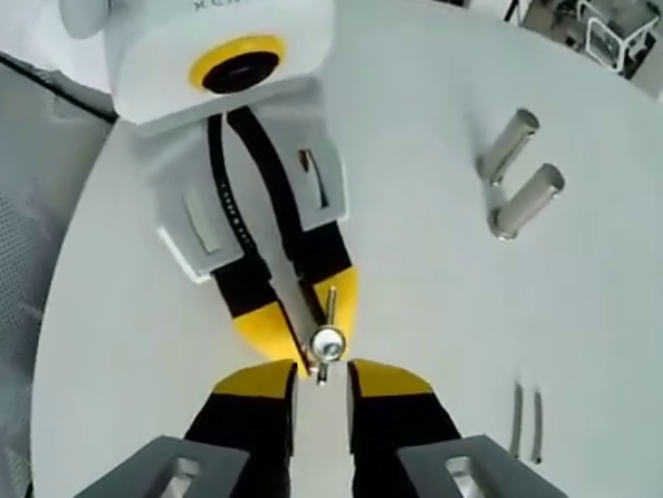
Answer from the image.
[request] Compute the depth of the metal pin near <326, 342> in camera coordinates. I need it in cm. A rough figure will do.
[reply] That's 12 centimeters.
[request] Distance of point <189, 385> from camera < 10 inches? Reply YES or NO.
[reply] YES
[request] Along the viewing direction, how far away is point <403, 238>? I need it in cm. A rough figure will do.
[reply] That's 20 centimeters.
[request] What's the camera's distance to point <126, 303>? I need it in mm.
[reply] About 166 millimeters from the camera.
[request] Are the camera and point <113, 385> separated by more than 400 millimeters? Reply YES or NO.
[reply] NO
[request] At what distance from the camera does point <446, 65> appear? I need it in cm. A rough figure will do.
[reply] 29 centimeters from the camera.
